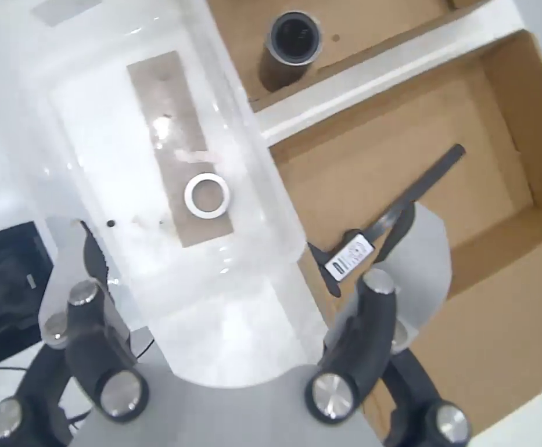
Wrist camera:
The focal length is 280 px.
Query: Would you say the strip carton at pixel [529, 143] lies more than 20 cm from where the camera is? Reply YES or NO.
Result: YES
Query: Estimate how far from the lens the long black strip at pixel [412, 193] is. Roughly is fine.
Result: The long black strip at pixel [412, 193] sits about 35 cm away.
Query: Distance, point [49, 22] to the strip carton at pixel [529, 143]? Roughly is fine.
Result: ~54 cm
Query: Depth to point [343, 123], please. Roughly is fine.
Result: It's 32 cm away.
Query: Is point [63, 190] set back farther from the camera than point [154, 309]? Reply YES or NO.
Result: NO
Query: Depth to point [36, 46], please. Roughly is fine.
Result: The depth is 23 cm.
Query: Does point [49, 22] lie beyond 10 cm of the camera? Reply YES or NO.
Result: YES
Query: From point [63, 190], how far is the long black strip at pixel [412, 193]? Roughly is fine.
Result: Estimated: 39 cm.
